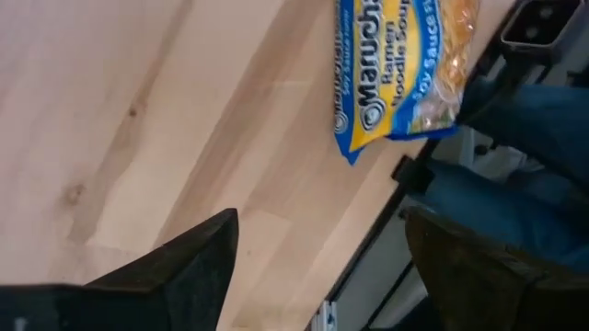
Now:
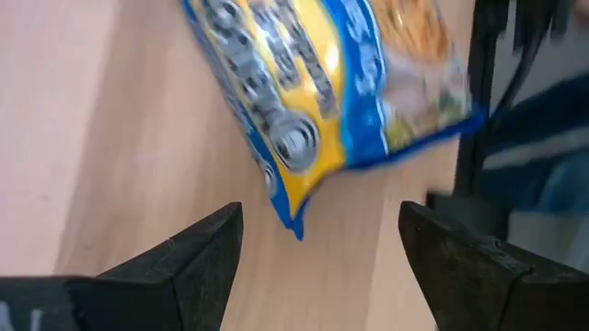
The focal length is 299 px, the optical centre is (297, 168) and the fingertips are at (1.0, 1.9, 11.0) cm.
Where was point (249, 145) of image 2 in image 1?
[335, 97]
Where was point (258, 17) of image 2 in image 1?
[387, 35]
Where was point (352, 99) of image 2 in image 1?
[407, 100]
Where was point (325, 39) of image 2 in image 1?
[412, 61]
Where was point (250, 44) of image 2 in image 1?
[377, 49]
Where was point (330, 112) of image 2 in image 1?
[395, 104]
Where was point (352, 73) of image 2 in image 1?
[415, 85]
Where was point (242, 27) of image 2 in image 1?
[376, 35]
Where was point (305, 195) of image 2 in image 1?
[364, 144]
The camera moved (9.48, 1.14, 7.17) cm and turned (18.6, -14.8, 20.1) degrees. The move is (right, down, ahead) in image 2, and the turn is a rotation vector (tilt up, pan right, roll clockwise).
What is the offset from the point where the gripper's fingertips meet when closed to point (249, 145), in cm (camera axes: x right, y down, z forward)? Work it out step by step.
In image 1: (335, 97)
Lens distortion: small
Corrected for the turn = (335, 97) rotated by (-18.6, 14.8, -20.1) degrees = (403, 170)
Parallax in x = 403 − 249 = 154 px
Pixels from centre = 403 − 297 = 106 px
Depth = (focal length × move right − pixels from centre × move ahead) ÷ parallax = (299 × 9.48 − 106 × 7.17) ÷ 154 = (2834.52 − 760.02) ÷ 154 = 2074.5 ÷ 154 = 13.5 cm
Right of the camera = (x − centre x) × depth ÷ focal length = (249 − 297) × 13.5 ÷ 299 = -2.2 cm
Down from the camera = (y − centre y) × depth ÷ focal length = (145 − 168) × 13.5 ÷ 299 = -1.0 cm
Offset = (right, down, depth) − fingertips = (-2.2, -1.0, 13.5) − (1.0, 1.9, 11.0) = (-3.2, -2.9, 2.5) cm
Between the fingers? no
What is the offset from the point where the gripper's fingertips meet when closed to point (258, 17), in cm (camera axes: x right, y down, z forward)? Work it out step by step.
In image 1: (387, 35)
Lens distortion: small
Corrected for the turn = (387, 35) rotated by (-18.6, 14.8, -20.1) degrees = (428, 96)
Parallax in x = 428 − 258 = 170 px
Pixels from centre = 428 − 297 = 131 px
Depth = (focal length × move right − pixels from centre × move ahead) ÷ parallax = (299 × 9.48 − 131 × 7.17) ÷ 170 = (2834.52 − 939.27) ÷ 170 = 1895.25 ÷ 170 = 11.1 cm
Right of the camera = (x − centre x) × depth ÷ focal length = (258 − 297) × 11.1 ÷ 299 = -1.4 cm
Down from the camera = (y − centre y) × depth ÷ focal length = (17 − 168) × 11.1 ÷ 299 = -5.6 cm
Offset = (right, down, depth) − fingertips = (-1.4, -5.6, 11.1) − (1.0, 1.9, 11.0) = (-2.4, -7.5, 0.1) cm
Between the fingers? no
